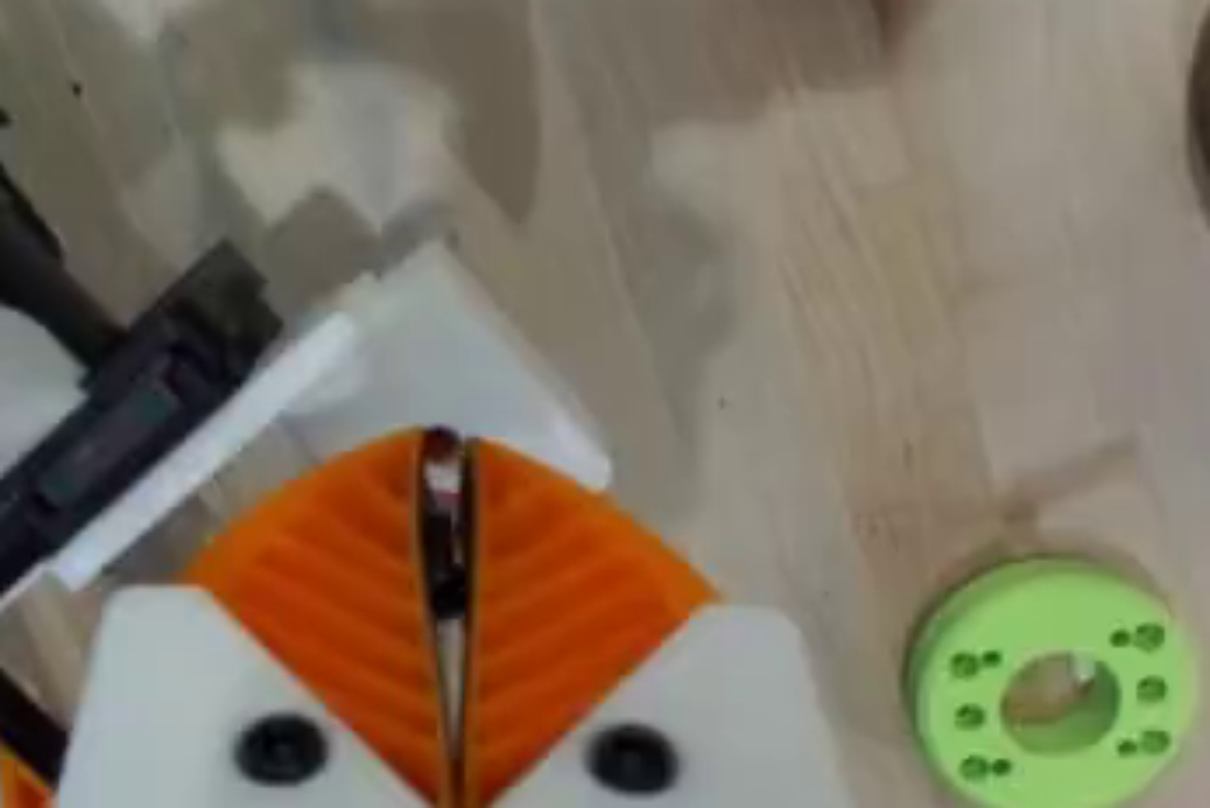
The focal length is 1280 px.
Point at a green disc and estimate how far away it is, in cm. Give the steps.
Pixel: (1050, 666)
Edges: (910, 689), (1197, 689)
Apparent size = 1197 − 910 = 287 px
True size ≈ 9.0 cm
Depth = focal length × true size / apparent size = 1280 × 9.0 / 287 = 40.1 cm
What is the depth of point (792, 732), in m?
0.12
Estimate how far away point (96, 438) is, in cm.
21.5
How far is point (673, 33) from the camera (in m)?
0.38
